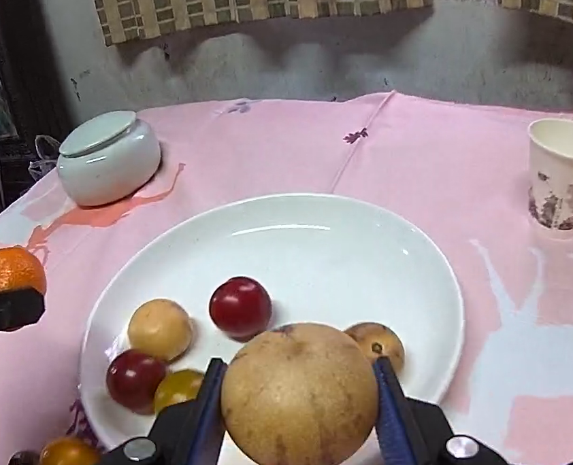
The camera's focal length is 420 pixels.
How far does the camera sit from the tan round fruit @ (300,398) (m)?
The tan round fruit @ (300,398) sits about 0.090 m away.
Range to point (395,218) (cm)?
That's 31.0 cm.
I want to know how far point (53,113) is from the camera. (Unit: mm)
Close to 1352 mm.
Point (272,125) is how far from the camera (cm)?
Roughly 54.9 cm from the viewpoint.
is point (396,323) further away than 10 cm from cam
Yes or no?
Yes
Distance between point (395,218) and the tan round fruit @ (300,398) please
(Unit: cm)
Close to 23.9 cm.
